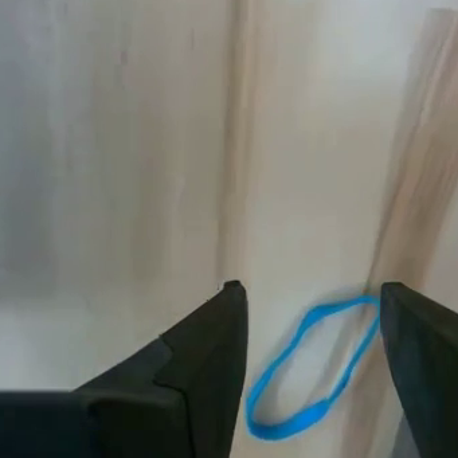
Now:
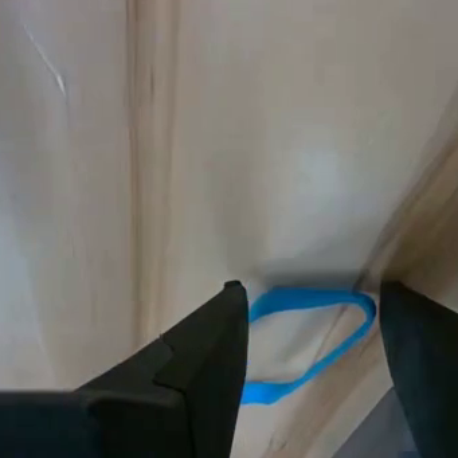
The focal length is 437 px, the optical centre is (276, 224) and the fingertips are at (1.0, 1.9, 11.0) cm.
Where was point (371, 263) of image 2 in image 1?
[373, 270]
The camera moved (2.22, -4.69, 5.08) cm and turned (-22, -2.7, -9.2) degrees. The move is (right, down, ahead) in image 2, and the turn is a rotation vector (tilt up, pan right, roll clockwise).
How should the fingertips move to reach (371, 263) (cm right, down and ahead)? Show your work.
Same point in image 1: (373, 270)
Lens distortion: small
With the camera's turn undone = (373, 270) rotated by (22, 2.7, 9.2) degrees = (403, 117)
Shift in y = 117 - 263 = -146 px
Pixels from centre = 117 - 224 = -107 px
Depth = (focal length · move down - pixels from centre · move ahead) / shift = (437 · (-4.69) - (-107) · 5.08) / (-146) = (-2049.53 - (-543.56)) / (-146) = -1505.97 / (-146) = 10.3 cm
Right of the camera = (x - centre x) · depth / focal length = (371 - 276) · 10.3 / 437 = 2.2 cm
Down from the camera = (y - centre y) · depth / focal length = (263 - 224) · 10.3 / 437 = 0.9 cm
Offset = (right, down, depth) - fingertips = (2.2, 0.9, 10.3) - (1.0, 1.9, 11.0) = (1.2, -1.0, -0.7) cm
Between the fingers? maybe
